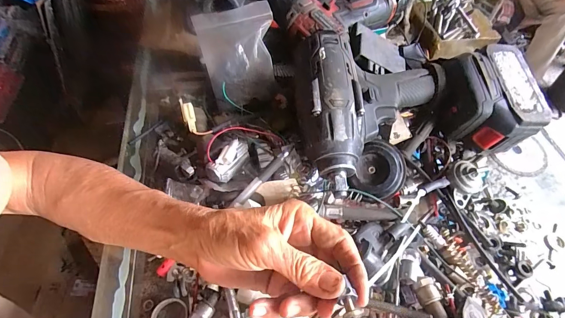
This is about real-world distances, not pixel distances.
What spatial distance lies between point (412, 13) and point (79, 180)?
54.3cm

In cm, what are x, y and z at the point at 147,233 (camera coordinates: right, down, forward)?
(-11.1, 6.1, 26.4)

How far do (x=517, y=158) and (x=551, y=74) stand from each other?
2403 millimetres

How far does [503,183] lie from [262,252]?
0.32 m

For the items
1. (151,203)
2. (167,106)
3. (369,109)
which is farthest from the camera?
(167,106)

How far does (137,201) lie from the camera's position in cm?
27.5

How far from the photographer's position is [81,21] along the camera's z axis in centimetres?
137.5

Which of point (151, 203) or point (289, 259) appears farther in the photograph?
point (151, 203)

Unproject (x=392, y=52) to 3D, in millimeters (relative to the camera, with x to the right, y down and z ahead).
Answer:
(148, -143, 428)

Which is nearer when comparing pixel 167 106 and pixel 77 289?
pixel 167 106

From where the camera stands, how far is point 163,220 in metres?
0.26

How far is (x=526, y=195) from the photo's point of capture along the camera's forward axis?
36.0 centimetres

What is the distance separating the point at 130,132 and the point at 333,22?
0.29 meters

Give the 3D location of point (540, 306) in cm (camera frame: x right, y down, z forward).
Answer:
(23.8, 13.6, 28.4)

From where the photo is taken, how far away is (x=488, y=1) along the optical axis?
1.76 m

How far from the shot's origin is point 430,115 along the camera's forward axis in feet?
1.26

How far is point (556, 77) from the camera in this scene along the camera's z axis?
209.2 centimetres

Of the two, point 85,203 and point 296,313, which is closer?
point 296,313

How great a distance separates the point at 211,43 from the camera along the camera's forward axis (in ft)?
1.32

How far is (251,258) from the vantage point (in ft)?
0.68

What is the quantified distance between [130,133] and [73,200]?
12.5 cm

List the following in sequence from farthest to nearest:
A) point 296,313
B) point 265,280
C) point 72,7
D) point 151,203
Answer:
point 72,7 → point 151,203 → point 265,280 → point 296,313

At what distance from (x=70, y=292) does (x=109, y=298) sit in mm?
932
